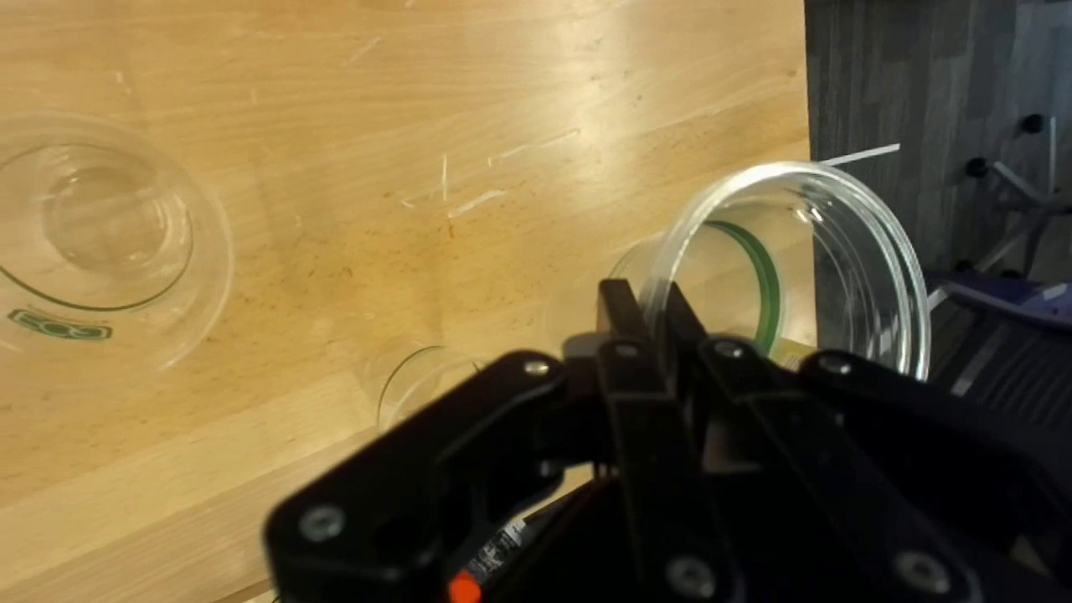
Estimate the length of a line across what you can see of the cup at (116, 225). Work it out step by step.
Physical size ≈ 12.6 cm
Opposite edges: (116, 126), (116, 381)
Apparent size = 381 − 126 = 255 px
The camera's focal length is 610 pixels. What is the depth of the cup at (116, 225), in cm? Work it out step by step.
Depth = focal length × physical size / apparent size = 610 × 12.6 / 255 = 30.1 cm
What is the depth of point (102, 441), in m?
0.317
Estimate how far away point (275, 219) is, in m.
0.333
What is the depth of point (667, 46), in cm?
43.5
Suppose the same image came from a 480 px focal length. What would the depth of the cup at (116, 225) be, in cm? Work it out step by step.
Depth = focal length × physical size / apparent size = 480 × 12.6 / 255 = 23.7 cm
